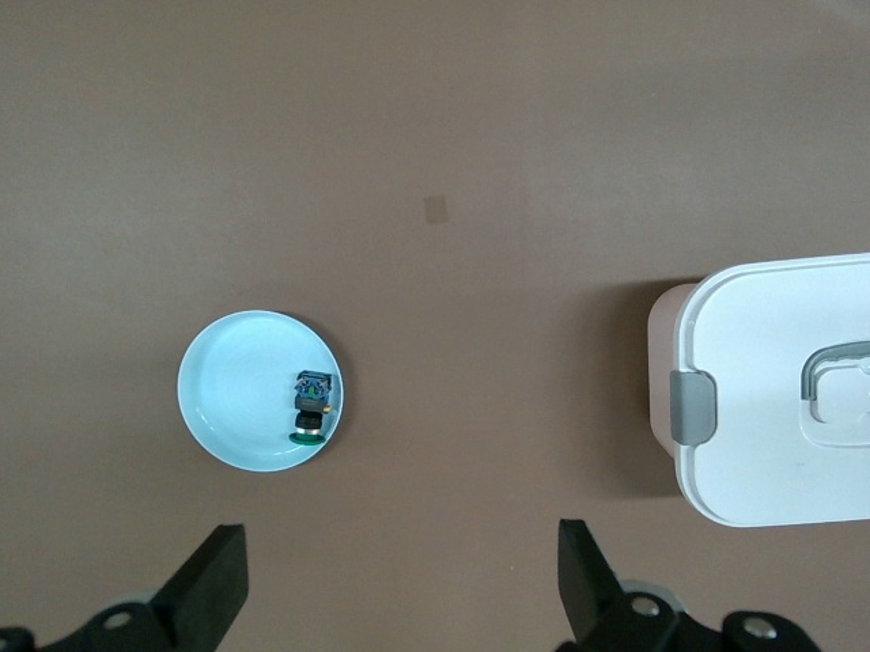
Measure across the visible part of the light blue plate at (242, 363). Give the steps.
Actual size ≈ 18.3 cm
Edges: (260, 311), (260, 470)
Size in pixels = 470 − 311 = 159 px
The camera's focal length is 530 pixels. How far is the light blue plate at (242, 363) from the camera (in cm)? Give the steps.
Depth = focal length × actual size / size in pixels = 530 × 18.3 / 159 = 61.0 cm
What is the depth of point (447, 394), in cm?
60.7
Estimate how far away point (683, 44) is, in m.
0.56
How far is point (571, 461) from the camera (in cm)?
61.9
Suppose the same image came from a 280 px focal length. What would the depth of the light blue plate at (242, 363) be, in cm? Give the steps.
Depth = focal length × actual size / size in pixels = 280 × 18.3 / 159 = 32.2 cm
